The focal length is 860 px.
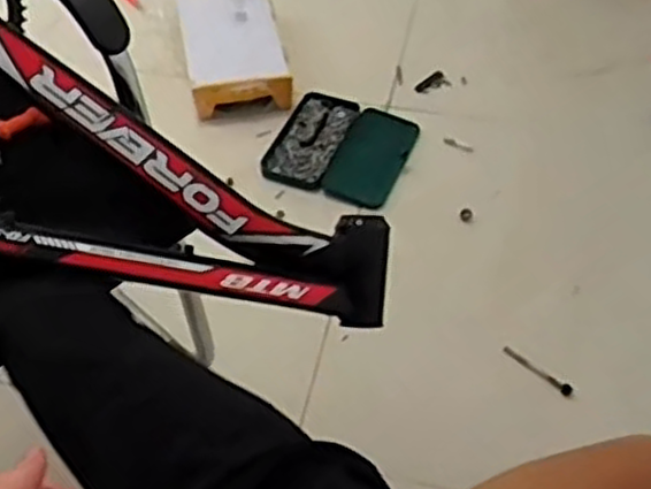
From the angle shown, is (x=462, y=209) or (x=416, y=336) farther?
(x=462, y=209)

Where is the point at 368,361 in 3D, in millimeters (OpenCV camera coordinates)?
(60, 169, 1259)

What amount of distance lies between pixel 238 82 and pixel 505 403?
769mm

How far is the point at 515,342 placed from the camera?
1350 mm

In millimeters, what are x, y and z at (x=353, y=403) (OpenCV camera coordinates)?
(38, 225, 1240)

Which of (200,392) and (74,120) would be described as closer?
(200,392)

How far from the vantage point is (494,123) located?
1732mm

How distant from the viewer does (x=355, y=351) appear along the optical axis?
49.42 inches

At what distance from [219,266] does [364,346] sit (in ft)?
1.364

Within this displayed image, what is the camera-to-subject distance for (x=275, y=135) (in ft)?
5.417

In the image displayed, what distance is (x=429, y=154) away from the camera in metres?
1.631

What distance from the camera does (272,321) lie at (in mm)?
1217

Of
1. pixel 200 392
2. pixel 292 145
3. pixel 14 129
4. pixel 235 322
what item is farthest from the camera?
pixel 292 145

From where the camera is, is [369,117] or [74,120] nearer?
[74,120]

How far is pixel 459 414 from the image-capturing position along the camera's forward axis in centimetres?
126.3

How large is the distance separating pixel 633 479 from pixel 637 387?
0.965 metres

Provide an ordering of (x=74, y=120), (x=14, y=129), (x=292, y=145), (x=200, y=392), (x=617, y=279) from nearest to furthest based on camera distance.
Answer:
(x=200, y=392)
(x=74, y=120)
(x=14, y=129)
(x=617, y=279)
(x=292, y=145)

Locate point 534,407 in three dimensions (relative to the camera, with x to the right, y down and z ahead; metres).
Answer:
(0.301, 0.238, 1.300)

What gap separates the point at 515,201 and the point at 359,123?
332mm

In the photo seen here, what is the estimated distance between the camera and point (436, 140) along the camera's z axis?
5.448 feet

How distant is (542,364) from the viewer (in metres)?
1.337

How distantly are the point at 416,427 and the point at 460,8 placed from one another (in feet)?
3.279

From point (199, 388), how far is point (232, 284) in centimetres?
18.7
